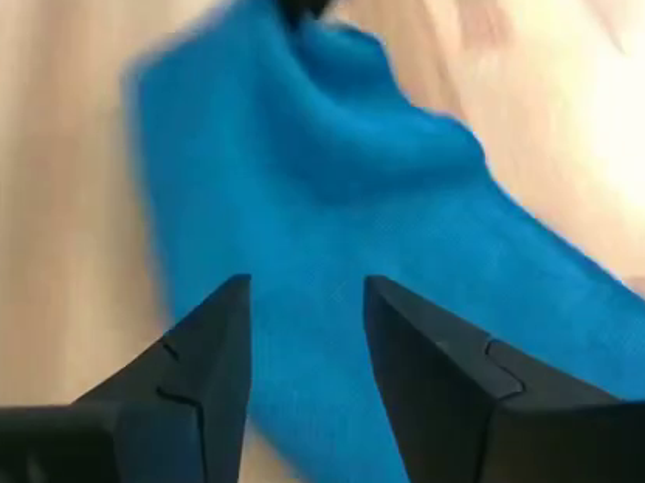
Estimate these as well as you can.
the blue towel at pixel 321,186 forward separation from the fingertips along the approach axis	0.09 m.
